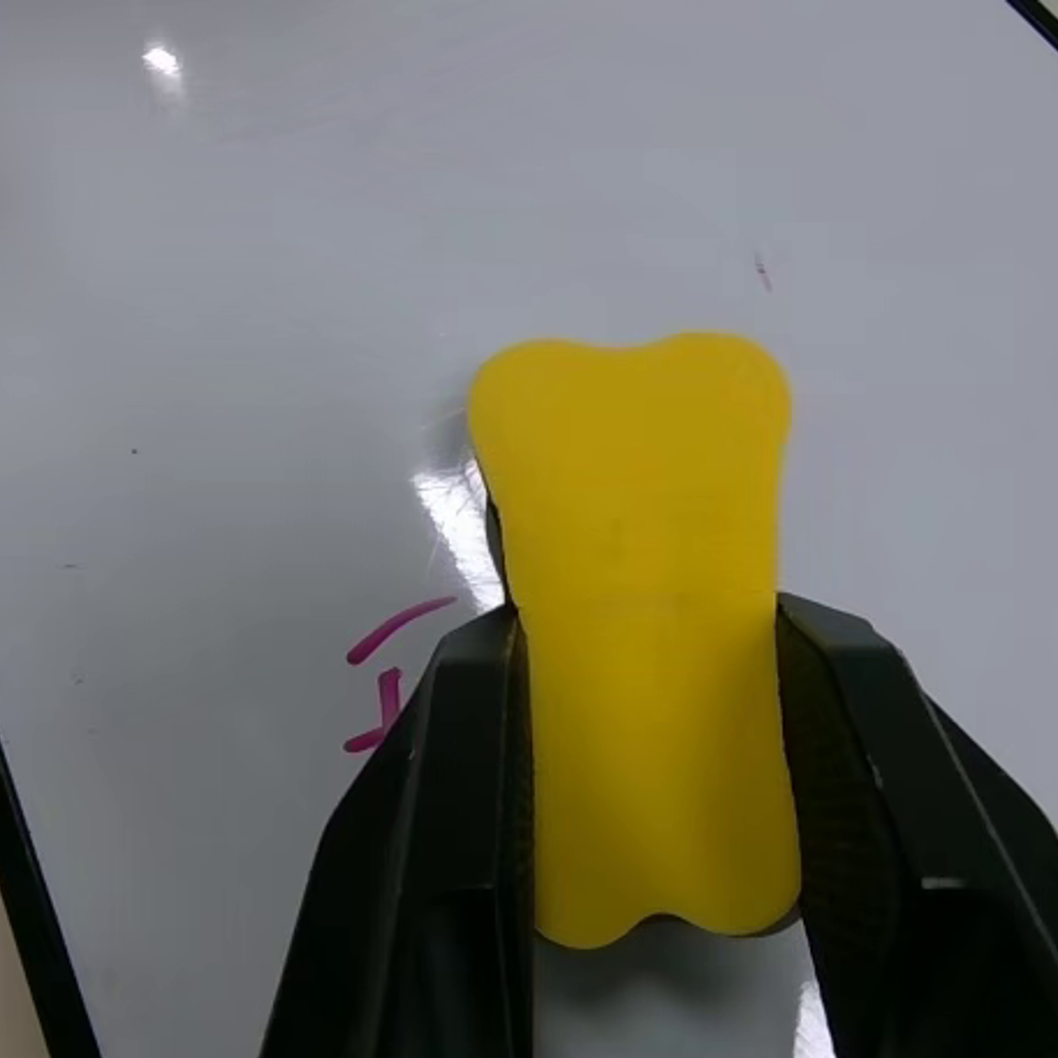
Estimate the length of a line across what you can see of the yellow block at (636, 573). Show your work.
Physical span ≈ 6.0 cm
Edge pixels: (625, 348), (653, 913)
Apparent span = sqrt((653 - 625)^2 + (913 - 348)^2) = 566 px
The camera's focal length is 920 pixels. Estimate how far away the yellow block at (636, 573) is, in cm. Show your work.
Distance = focal length * physical span / apparent span = 920 * 6.0 / 566 = 9.8 cm
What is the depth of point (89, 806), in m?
0.107
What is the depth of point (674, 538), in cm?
9.7
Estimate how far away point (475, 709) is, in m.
0.077
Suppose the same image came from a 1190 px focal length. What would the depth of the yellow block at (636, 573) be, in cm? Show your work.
Distance = focal length * physical span / apparent span = 1190 * 6.0 / 566 = 12.6 cm
